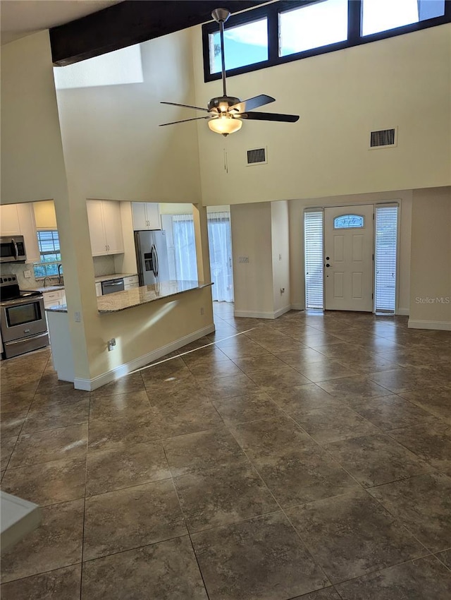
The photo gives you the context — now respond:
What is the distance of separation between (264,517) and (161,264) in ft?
20.7

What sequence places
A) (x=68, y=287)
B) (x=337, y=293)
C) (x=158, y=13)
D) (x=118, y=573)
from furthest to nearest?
(x=337, y=293) > (x=68, y=287) > (x=158, y=13) > (x=118, y=573)

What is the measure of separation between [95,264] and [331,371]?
188 inches

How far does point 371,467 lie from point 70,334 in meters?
3.37

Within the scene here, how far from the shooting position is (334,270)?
7766 millimetres

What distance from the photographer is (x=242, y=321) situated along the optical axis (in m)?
7.41

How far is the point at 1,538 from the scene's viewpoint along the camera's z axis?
32.5 inches

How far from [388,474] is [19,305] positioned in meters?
5.23

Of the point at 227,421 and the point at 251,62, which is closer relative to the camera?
the point at 227,421

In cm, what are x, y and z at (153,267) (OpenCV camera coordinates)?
(-144, -66, 795)

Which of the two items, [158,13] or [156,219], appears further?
[156,219]

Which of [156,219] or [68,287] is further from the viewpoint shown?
[156,219]

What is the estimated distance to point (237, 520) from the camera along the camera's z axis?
2406 mm

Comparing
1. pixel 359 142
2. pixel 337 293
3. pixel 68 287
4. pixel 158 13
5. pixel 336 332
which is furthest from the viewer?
pixel 337 293

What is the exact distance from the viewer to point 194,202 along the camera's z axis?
612cm

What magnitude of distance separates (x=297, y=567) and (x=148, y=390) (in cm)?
271

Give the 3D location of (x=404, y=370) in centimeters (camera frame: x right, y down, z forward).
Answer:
(211, 82, 465)

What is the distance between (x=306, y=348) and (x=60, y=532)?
400cm

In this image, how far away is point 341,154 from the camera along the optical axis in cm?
519

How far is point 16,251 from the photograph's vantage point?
5.82 m

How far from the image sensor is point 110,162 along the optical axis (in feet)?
15.0

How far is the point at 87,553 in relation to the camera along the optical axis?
2.21m

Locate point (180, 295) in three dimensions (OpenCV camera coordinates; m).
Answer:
(-0.66, -0.07, 5.86)
